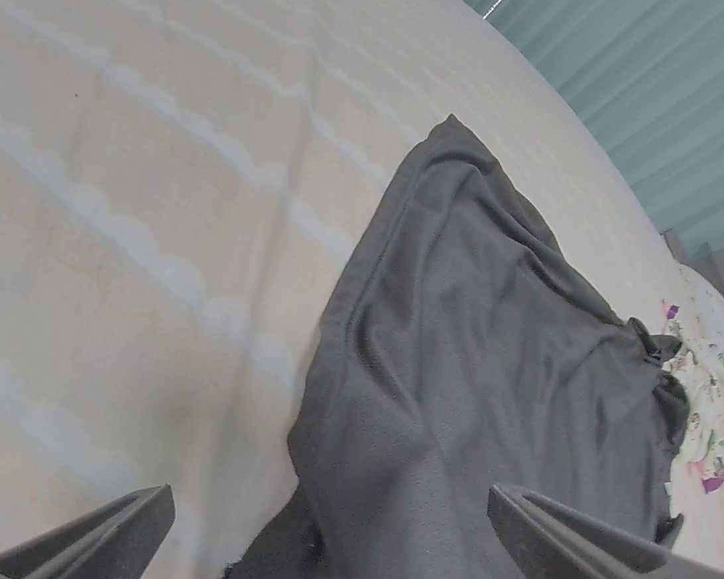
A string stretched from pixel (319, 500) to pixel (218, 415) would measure 53 mm.
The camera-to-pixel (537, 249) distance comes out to 303 mm.
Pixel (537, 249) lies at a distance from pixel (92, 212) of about 331 mm.
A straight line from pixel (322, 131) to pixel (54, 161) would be 161 mm long.
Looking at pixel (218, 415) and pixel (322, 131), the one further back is pixel (322, 131).
